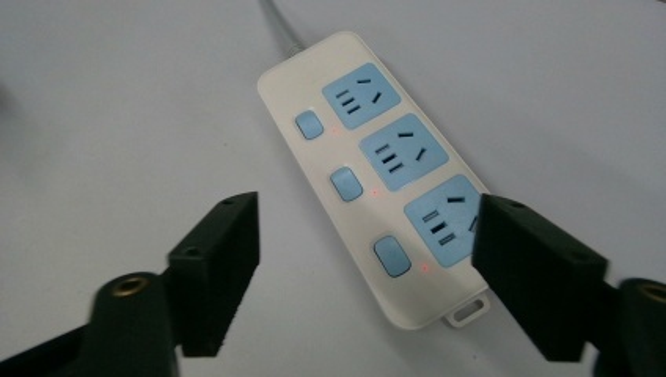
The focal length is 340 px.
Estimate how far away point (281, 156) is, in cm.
21.5
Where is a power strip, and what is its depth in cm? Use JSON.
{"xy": [396, 186], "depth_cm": 16.6}
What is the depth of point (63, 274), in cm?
21.3
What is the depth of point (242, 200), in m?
0.092
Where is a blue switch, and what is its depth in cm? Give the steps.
Position in the image: (390, 252)
Opposite edges: (381, 238), (402, 273)
Size in pixels = sqrt((402 - 381)^2 + (273 - 238)^2) = 41 px
True size: about 1.8 cm
Distance from the camera = focal length * true size / size in pixels = 340 * 1.8 / 41 = 14.9 cm
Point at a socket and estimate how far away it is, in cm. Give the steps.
Position in the image: (362, 96)
Opposite edges: (334, 110), (386, 81)
Size in pixels = sqrt((386 - 334)^2 + (110 - 81)^2) = 60 px
True size: about 3.3 cm
Distance from the camera = focal length * true size / size in pixels = 340 * 3.3 / 60 = 18.7 cm
